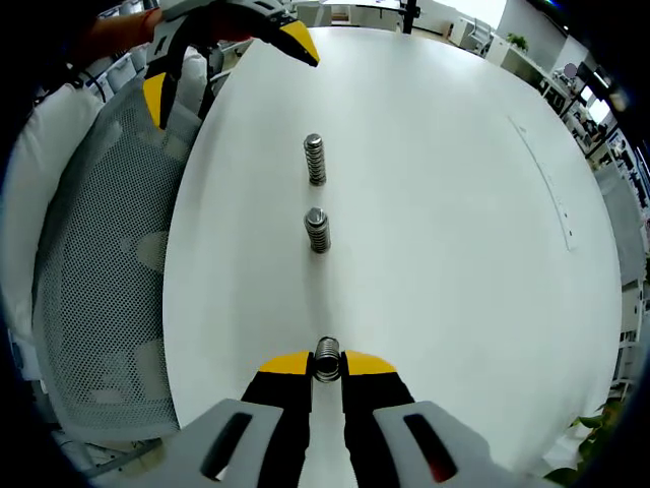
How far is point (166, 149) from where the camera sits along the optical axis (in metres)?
0.207

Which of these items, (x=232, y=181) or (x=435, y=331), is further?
(x=232, y=181)

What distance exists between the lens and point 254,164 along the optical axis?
214 millimetres

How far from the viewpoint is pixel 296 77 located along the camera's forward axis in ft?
0.879

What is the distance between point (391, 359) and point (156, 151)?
1.191 ft

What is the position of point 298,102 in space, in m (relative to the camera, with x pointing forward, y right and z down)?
(0.245, -0.043, -0.210)

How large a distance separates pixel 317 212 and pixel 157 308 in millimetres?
224

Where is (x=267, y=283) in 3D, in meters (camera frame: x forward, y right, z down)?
(0.178, -0.052, 0.026)

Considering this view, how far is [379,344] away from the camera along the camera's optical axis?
16.3 cm

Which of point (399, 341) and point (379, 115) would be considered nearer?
point (399, 341)

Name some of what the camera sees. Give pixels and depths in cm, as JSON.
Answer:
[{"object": "coil", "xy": [325, 358], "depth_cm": 10.4}]

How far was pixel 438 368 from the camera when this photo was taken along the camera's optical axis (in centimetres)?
15.4

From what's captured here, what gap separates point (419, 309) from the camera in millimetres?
170

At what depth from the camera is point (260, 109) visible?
0.243m

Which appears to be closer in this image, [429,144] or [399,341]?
[399,341]

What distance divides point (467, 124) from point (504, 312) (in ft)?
0.898

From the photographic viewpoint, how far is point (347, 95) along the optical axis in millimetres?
249

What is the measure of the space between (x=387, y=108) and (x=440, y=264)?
21.9 cm
